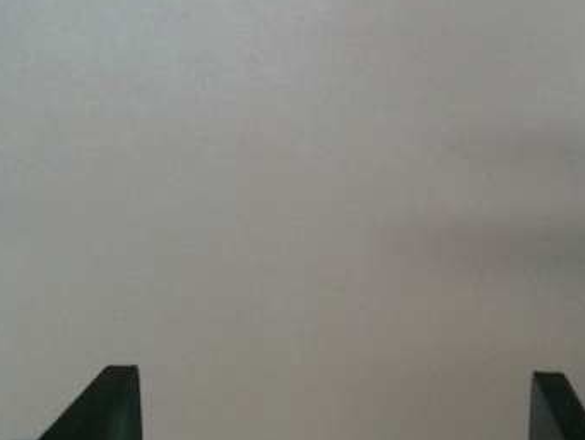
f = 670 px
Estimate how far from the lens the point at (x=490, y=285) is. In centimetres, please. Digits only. 59.7
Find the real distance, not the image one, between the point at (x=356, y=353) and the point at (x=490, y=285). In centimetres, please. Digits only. 13.9
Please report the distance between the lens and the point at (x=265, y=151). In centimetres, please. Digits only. 59.7
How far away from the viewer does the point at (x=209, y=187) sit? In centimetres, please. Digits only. 61.0
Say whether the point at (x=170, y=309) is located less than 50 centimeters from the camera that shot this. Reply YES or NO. NO.
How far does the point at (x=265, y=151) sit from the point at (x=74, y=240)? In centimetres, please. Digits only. 19.5
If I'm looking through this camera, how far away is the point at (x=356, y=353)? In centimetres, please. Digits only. 62.7
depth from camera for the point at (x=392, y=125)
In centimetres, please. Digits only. 57.7
